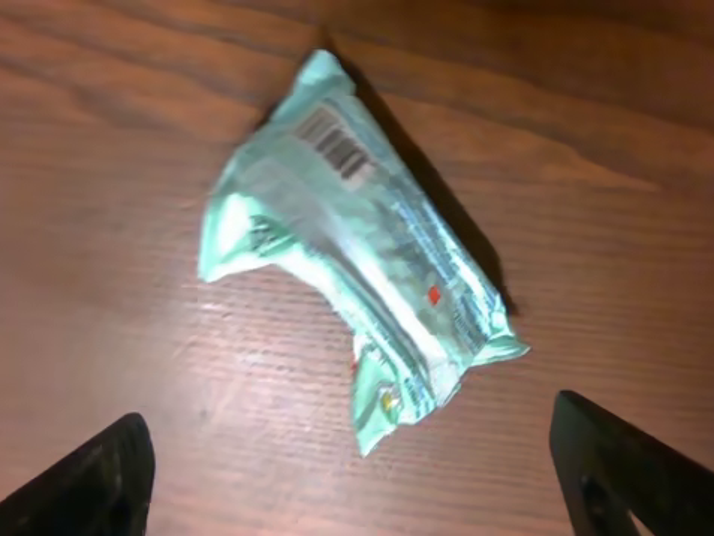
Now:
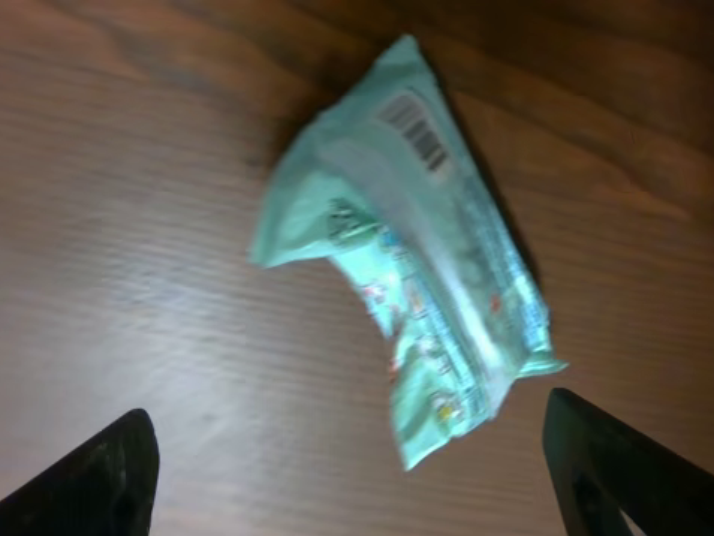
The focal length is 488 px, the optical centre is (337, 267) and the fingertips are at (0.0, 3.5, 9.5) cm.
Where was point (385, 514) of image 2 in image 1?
[378, 497]
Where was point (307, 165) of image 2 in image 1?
[229, 187]
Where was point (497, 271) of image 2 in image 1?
[437, 264]
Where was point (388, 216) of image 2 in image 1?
[299, 227]
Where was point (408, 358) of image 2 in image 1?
[361, 352]
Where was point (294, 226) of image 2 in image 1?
[223, 244]
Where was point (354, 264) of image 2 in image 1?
[296, 269]
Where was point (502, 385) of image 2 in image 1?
[448, 373]
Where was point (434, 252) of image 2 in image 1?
[354, 254]
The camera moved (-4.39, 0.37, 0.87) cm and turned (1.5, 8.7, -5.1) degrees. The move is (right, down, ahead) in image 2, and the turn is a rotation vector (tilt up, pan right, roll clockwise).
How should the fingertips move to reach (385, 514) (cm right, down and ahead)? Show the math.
Same point in image 1: (378, 497)
Lens distortion: small
Without the rotation = (378, 497) rotated by (-1.5, -8.7, 5.1) degrees = (282, 513)
Disparity in x = 282 − 385 = -103 px
Pixels from centre = 282 − 337 = -55 px
Depth = (focal length × move right − pixels from centre × move ahead) ÷ disparity = (488 × (-4.39) − (-55) × 0.87) ÷ (-103) = (-2142.32 − (-47.85)) ÷ (-103) = -2094.47 ÷ (-103) = 20.3 cm
Right of the camera = (x − centre x) × depth ÷ focal length = (385 − 337) × 20.3 ÷ 488 = 2.0 cm
Down from the camera = (y − centre y) × depth ÷ focal length = (514 − 267) × 20.3 ÷ 488 = 10.3 cm
From the fingertips = (right, down, depth) − fingertips = (2.0, 10.3, 20.3) − (0.0, 3.5, 9.5) = (2.0, 6.8, 10.8) cm
Between the fingers? no
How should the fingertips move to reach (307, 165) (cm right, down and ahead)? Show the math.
Same point in image 1: (229, 187)
Lens distortion: small
Without the rotation = (229, 187) rotated by (-1.5, -8.7, 5.1) degrees = (156, 184)
Disparity in x = 156 − 307 = -151 px
Pixels from centre = 156 − 337 = -181 px
Depth = (focal length × move right − pixels from centre × move ahead) ÷ disparity = (488 × (-4.39) − (-181) × 0.87) ÷ (-151) = (-2142.32 − (-157.47)) ÷ (-151) = -1984.85 ÷ (-151) = 13.1 cm
Right of the camera = (x − centre x) × depth ÷ focal length = (307 − 337) × 13.1 ÷ 488 = -0.8 cm
Down from the camera = (y − centre y) × depth ÷ focal length = (165 − 267) × 13.1 ÷ 488 = -2.7 cm
From the fingertips = (right, down, depth) − fingertips = (-0.8, -2.7, 13.1) − (0.0, 3.5, 9.5) = (-0.8, -6.2, 3.6) cm
Between the fingers? no
